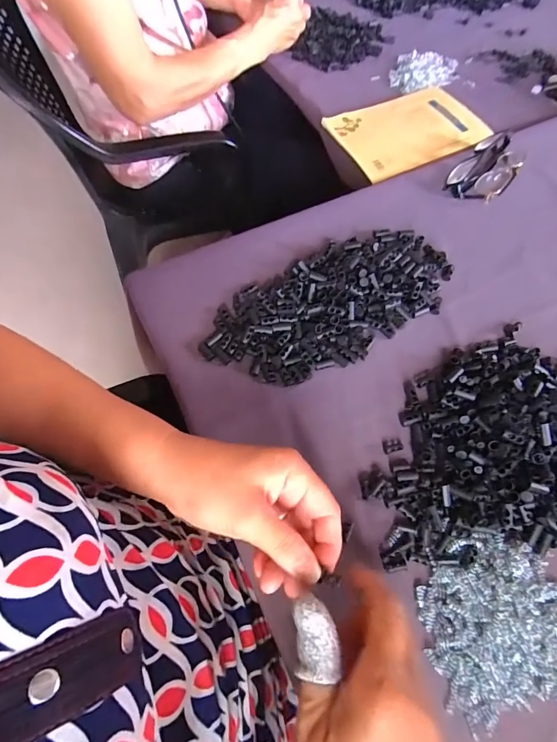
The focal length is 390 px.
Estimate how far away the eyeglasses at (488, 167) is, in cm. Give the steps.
Opposite edges: (451, 195), (510, 136)
True size ≈ 10.9 cm
Apparent size = √((510 − 451)² + (195 − 136)²) = 83 px
Distance from the camera = focal length × true size ÷ apparent size = 390 × 10.9 ÷ 83 = 51.2 cm
